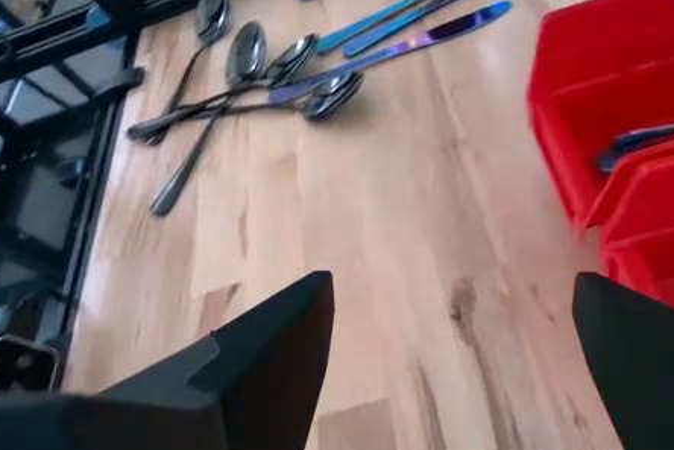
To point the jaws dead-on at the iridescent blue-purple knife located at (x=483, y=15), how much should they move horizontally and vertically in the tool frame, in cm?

To center the iridescent blue-purple knife located at (x=483, y=15) on the tool axis, the gripper moves 4.9 centimeters to the right and 6.2 centimeters up.

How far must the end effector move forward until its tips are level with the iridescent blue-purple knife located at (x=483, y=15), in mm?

The iridescent blue-purple knife located at (x=483, y=15) is 355 millimeters ahead.

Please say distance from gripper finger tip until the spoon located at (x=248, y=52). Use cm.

Something like 41.4 centimeters.

